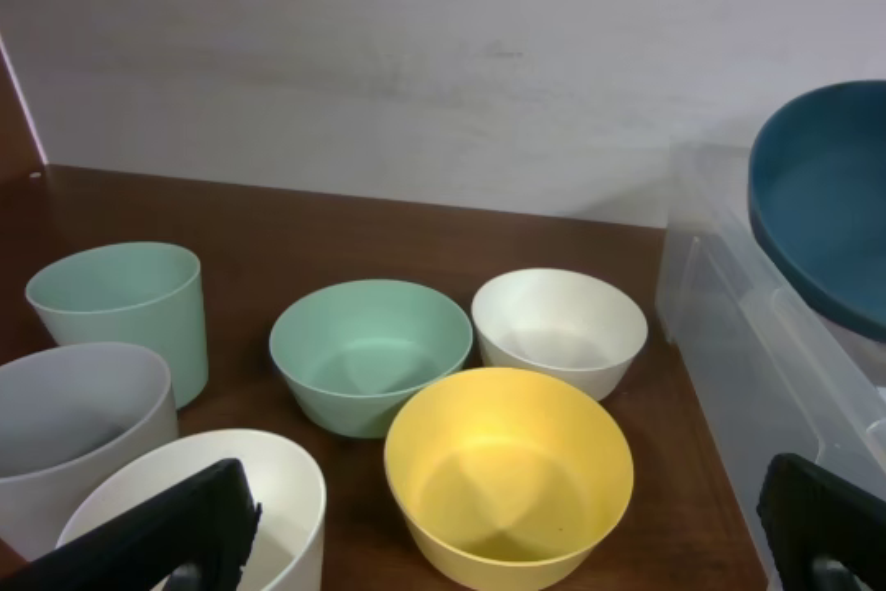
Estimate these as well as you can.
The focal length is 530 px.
(1) Which object has the larger distance to the gripper's fingertips, the mint cup @ x=115, y=294 or the white cup @ x=79, y=399?
Solution: the mint cup
(2) Up or down: where is the yellow bowl @ x=506, y=448 in the image relative to the mint cup @ x=115, y=294?
Solution: down
(3) Which way across the photo must the yellow bowl @ x=506, y=448 be dragged so that it reaches the white cup @ x=79, y=399? Answer right or left.
Solution: left
